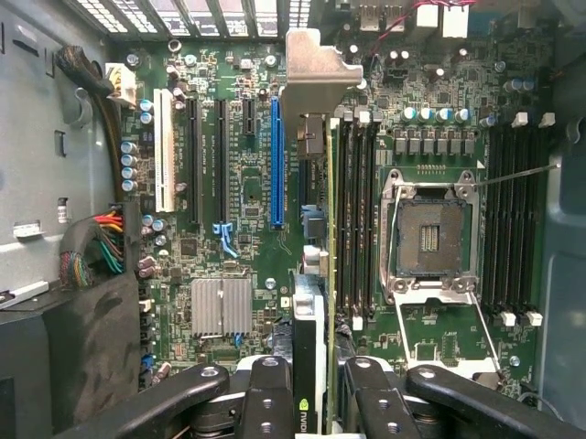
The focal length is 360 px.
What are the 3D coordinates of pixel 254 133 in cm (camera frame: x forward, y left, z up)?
(25.8, 2.7, 6.5)

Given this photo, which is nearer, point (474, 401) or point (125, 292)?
point (474, 401)

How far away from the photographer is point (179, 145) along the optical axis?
265 mm

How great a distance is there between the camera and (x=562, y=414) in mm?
260

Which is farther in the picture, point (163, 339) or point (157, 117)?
point (163, 339)

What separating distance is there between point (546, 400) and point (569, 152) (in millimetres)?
189

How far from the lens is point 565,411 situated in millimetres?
258

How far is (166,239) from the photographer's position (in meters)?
0.270

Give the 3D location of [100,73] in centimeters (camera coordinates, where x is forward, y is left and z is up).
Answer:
(24.6, 13.3, 10.4)

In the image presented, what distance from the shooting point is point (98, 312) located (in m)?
0.198

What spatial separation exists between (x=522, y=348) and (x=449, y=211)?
0.420ft

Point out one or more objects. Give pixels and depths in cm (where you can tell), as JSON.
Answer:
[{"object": "small ribbed silver heat sink", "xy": [220, 305], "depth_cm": 27.1}, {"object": "processor socket", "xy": [428, 234], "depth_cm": 27.4}, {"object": "graphics card", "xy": [331, 229]}, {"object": "motherboard", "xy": [229, 265], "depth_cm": 27.2}]

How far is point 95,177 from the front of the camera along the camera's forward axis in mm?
244

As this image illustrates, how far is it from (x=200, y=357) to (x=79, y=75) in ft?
0.684

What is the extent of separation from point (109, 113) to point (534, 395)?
0.382 m

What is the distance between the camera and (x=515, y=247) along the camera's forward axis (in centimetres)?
27.4

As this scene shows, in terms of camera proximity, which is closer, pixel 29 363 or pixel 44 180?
pixel 29 363

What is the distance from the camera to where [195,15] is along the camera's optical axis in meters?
0.225
